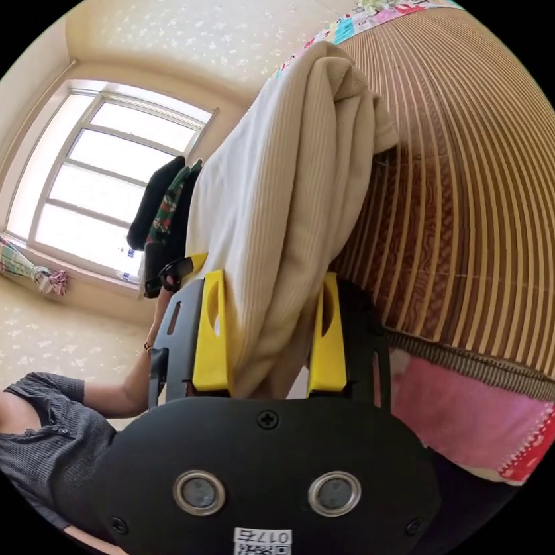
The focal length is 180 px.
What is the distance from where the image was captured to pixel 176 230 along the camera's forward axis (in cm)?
54.1

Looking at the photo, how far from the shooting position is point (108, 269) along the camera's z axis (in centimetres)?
130.6

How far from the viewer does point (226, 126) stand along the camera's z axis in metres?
1.408

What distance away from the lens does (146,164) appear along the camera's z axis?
134.3cm

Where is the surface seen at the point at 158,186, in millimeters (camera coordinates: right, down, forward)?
(-371, -289, 461)

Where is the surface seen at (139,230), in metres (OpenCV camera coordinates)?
(-0.451, -0.157, 0.485)

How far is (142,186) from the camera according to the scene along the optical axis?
1.356 metres

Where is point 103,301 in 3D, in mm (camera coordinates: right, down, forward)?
(-1623, 232, 1228)

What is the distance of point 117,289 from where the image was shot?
1.294 meters

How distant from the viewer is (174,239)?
1.802ft

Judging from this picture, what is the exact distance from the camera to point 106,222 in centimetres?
124.9

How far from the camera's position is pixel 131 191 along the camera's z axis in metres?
1.329
